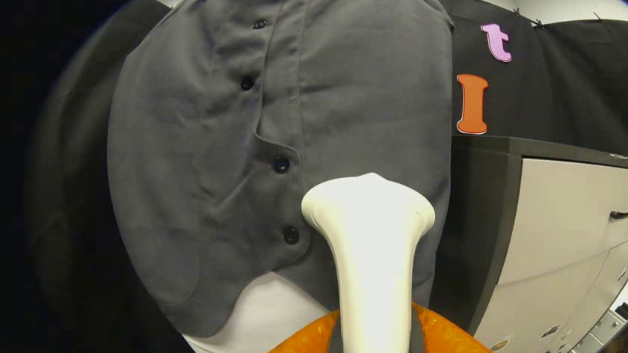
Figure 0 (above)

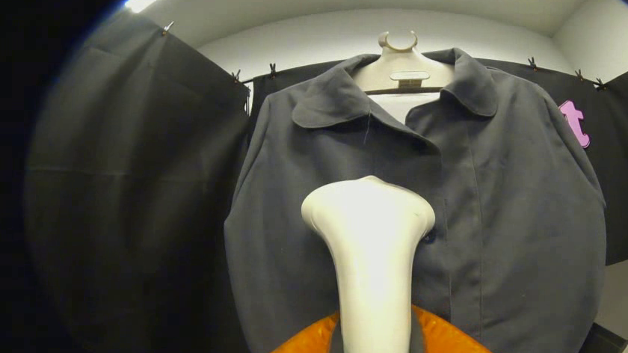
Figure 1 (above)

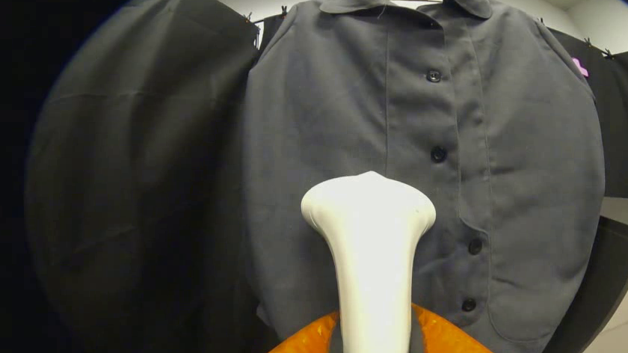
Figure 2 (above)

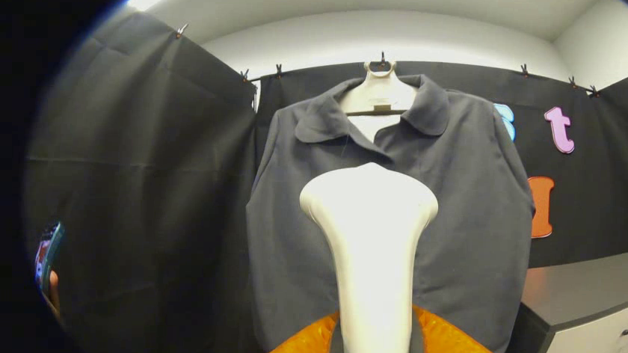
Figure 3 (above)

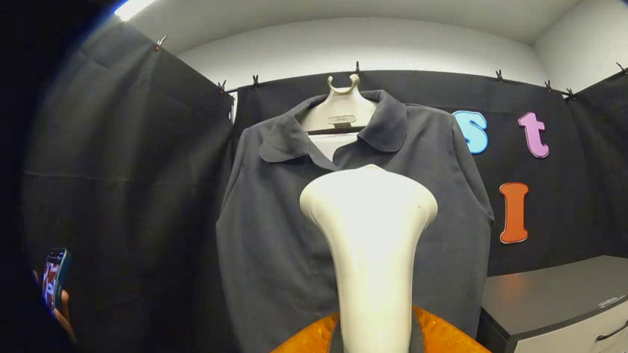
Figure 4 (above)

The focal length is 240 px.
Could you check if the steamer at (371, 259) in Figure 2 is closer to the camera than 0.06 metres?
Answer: nope
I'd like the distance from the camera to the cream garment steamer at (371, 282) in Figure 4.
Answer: 0.106 metres
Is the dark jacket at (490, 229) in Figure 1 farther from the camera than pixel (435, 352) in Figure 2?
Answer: yep
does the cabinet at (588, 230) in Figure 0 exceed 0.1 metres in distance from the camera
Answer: yep
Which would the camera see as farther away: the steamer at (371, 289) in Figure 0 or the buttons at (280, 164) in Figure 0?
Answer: the buttons
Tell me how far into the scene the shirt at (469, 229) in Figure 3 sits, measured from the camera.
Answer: 0.279 metres
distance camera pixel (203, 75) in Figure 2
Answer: 0.766 metres
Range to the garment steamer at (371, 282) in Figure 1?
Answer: 0.107 metres
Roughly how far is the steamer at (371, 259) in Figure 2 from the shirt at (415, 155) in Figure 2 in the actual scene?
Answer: 0.145 metres
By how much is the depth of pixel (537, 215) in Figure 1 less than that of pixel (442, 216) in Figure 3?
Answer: 0.135 metres
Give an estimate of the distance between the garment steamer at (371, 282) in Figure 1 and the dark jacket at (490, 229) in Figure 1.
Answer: 0.157 metres
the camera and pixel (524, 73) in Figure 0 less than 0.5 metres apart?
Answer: nope
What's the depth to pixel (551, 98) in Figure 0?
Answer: 0.812 metres
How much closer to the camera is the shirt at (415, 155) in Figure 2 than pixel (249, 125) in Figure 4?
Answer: 1.093 metres
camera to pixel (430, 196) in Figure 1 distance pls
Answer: 0.209 metres
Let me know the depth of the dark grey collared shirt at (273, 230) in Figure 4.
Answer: 0.372 metres
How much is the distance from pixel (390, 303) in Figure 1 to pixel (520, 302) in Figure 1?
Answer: 0.171 metres
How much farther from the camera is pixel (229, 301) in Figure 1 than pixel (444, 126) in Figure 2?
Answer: 0.540 metres
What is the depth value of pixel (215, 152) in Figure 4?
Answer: 1.149 metres
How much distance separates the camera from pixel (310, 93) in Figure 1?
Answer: 0.305 metres
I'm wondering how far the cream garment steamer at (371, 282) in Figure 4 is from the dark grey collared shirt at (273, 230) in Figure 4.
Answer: 0.283 metres
